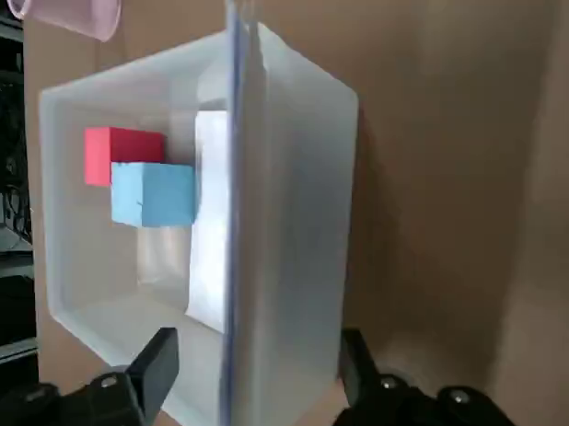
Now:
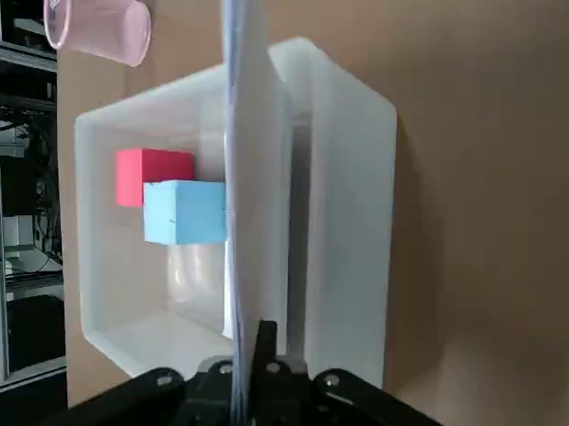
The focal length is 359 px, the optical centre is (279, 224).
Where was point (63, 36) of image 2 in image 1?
[27, 6]
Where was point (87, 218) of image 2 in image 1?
[54, 197]
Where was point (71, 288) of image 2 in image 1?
[40, 268]
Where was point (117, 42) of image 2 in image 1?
[86, 15]
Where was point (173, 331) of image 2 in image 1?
[142, 312]
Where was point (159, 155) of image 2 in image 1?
[128, 134]
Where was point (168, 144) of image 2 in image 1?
[138, 124]
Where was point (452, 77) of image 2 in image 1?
[413, 70]
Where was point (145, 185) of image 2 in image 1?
[113, 165]
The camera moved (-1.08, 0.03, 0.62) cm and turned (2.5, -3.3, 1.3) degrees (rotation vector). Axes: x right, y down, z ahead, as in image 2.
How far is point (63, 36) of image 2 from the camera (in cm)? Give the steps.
Same point in image 1: (27, 6)
Lens distortion: small
Without the rotation = (27, 6) rotated by (-2.5, 3.3, -1.3) degrees = (58, 40)
Parallax in x = 58 − 63 = -5 px, too small to triangulate
Depth by eye ≈ 40.2 cm
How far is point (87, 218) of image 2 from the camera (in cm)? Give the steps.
Same point in image 1: (54, 197)
Lens distortion: small
Without the rotation = (54, 197) rotated by (-2.5, 3.3, -1.3) degrees = (82, 218)
Parallax in x = 82 − 87 = -5 px, too small to triangulate
Depth by eye ≈ 38.8 cm
